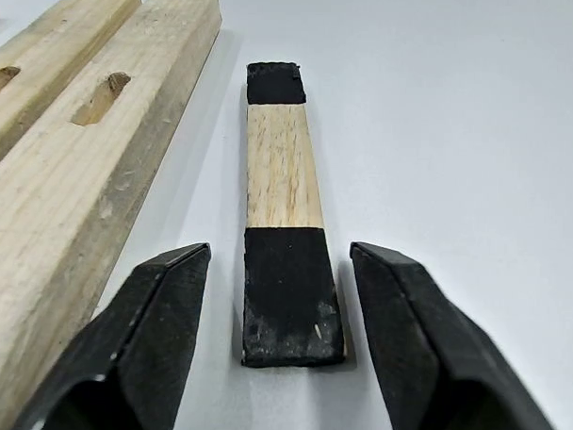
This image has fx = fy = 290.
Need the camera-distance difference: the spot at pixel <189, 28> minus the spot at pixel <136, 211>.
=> 44 mm
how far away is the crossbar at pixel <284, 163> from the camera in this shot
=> 117 mm
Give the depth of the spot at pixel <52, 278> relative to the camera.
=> 70 mm
